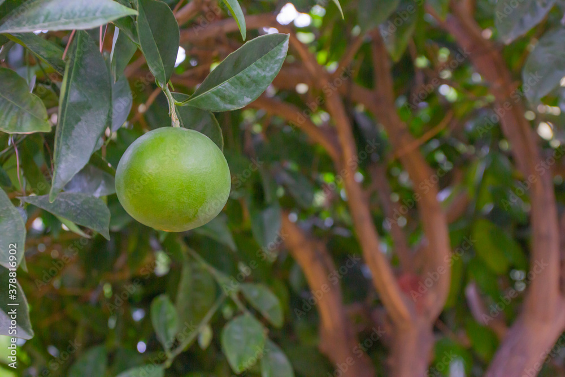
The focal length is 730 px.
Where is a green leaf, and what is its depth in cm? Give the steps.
Pixel: (80, 111)
Opposite edges: (51, 200), (92, 41)
Apparent size = sqrt((92 - 51)**2 + (200 - 41)**2) = 164 px
True size ~ 11.2 cm
Depth = focal length * true size / apparent size = 730 * 11.2 / 164 = 49.9 cm
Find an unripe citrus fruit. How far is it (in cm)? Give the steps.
Pixel: (173, 180)
Opposite edges: (116, 178), (230, 180)
Apparent size = sqrt((230 - 116)**2 + (180 - 178)**2) = 114 px
True size ~ 8.1 cm
Depth = focal length * true size / apparent size = 730 * 8.1 / 114 = 51.9 cm
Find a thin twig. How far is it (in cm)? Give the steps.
Pixel: (425, 136)
Opposite edges: (395, 158), (452, 116)
Apparent size = sqrt((452 - 395)**2 + (158 - 116)**2) = 71 px
True size ~ 12.1 cm
Depth = focal length * true size / apparent size = 730 * 12.1 / 71 = 124.4 cm
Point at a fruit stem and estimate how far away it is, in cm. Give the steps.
Pixel: (172, 107)
Opposite edges: (165, 85), (177, 126)
Apparent size = sqrt((177 - 165)**2 + (126 - 85)**2) = 43 px
True size ~ 3.1 cm
Depth = focal length * true size / apparent size = 730 * 3.1 / 43 = 52.6 cm
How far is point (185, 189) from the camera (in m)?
0.516
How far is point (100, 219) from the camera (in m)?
0.548
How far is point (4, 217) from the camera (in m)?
0.479
